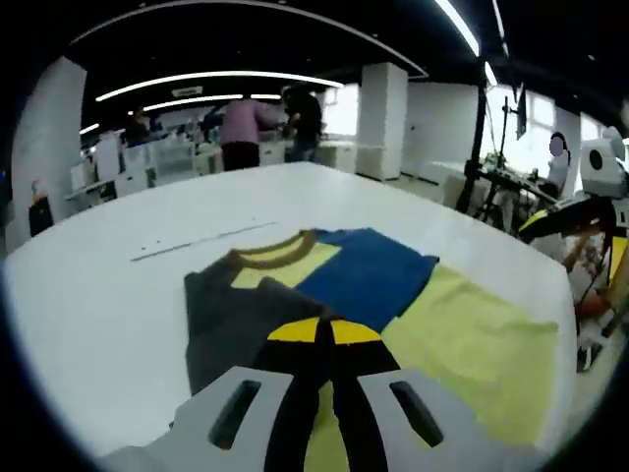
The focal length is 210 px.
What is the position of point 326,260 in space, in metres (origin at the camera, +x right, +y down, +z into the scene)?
(0.005, 0.039, 0.282)

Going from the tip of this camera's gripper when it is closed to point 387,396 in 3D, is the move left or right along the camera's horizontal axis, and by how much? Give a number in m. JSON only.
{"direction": "right", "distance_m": 0.022}

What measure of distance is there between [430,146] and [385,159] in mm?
1289

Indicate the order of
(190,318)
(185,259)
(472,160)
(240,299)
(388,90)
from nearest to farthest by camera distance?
(190,318) < (240,299) < (185,259) < (472,160) < (388,90)

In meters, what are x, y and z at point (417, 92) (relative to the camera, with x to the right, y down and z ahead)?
(2.276, -3.350, 3.882)

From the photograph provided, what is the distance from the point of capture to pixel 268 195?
536 mm

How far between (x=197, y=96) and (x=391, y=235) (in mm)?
6697

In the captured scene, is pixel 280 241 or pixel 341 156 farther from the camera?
pixel 341 156

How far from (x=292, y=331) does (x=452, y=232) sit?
1.365 feet

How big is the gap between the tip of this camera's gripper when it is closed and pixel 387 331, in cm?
9.1

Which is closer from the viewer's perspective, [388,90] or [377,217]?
[377,217]

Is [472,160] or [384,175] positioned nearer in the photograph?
[472,160]

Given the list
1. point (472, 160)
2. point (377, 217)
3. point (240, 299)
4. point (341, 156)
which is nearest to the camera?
point (240, 299)

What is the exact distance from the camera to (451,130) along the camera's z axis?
11.744 ft

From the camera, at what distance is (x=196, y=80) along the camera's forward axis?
3.668 metres

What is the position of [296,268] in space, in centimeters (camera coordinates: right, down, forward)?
(-3.4, 4.8, 26.1)

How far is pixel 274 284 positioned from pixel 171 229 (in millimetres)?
290

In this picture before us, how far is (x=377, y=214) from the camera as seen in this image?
447 millimetres

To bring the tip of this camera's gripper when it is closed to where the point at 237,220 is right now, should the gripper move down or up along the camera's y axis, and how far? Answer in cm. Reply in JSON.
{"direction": "up", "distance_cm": 7.1}

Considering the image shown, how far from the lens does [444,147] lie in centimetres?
383.9

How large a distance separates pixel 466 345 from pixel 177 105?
6.867 metres

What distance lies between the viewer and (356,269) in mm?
262

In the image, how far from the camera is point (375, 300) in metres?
0.211

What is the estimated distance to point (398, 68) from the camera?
3.317m

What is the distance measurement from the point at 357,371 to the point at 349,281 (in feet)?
0.588

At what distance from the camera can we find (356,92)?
4584 mm

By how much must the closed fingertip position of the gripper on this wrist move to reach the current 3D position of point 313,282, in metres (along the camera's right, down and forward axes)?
(-0.010, 0.010, 0.114)
